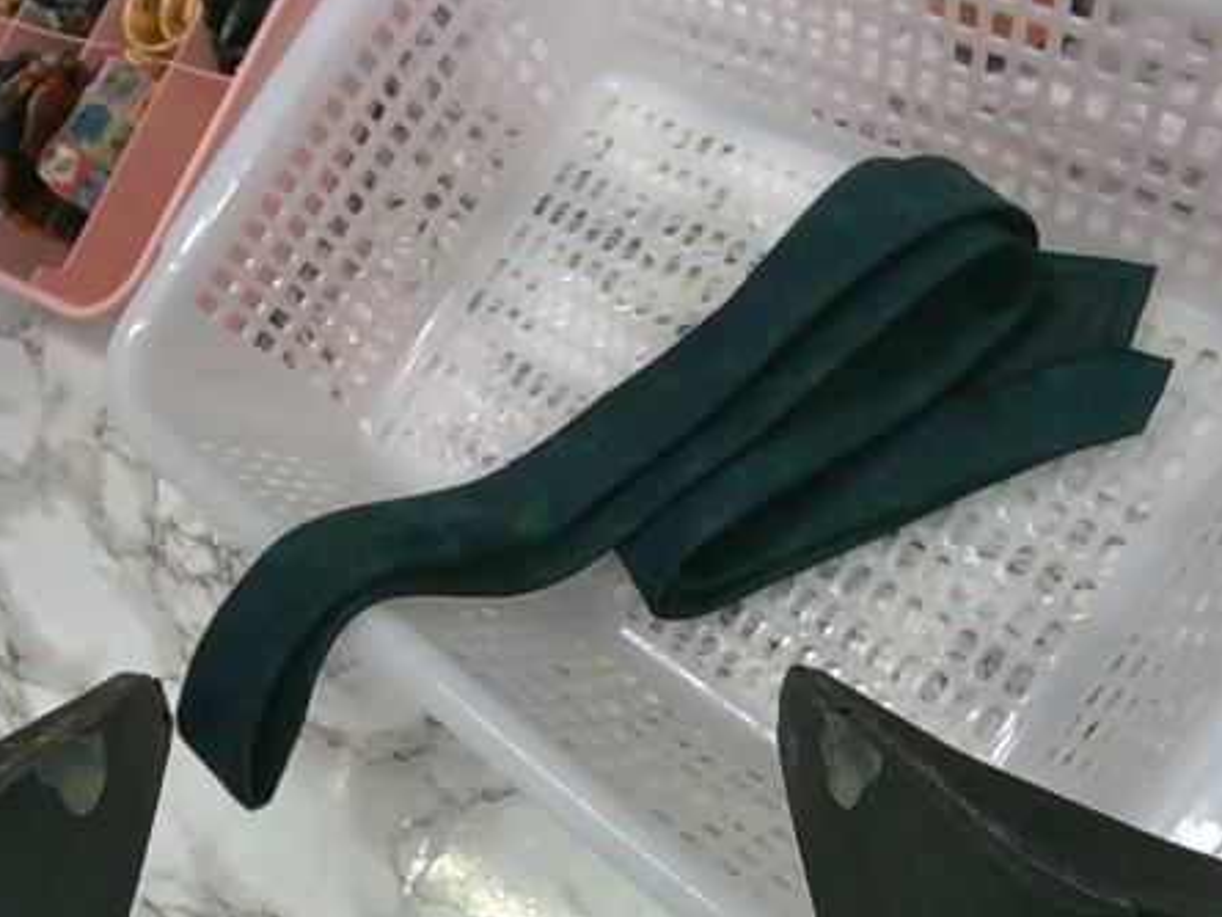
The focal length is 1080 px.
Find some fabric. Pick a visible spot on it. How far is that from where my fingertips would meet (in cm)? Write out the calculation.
Where the fingertips would meet: pixel (466, 694), depth ≈ 14.9 cm
Fabric: pixel (909, 271), depth ≈ 32.1 cm
Forward = object depth - fingertip depth = 32.1 - 14.9 = 17.2 cm
Right of the fingertips ≈ 12.5 cm
Down from the fingertips ≈ -10.3 cm
Straight-line distance = √(forward² + right² + down²) = √(17.2² + 12.5² + (-10.3)²) = 23.6 cm
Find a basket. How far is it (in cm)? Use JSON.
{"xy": [562, 103], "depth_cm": 44.3}
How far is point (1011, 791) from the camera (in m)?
0.096
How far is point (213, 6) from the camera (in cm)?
45.7
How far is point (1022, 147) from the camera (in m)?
0.338
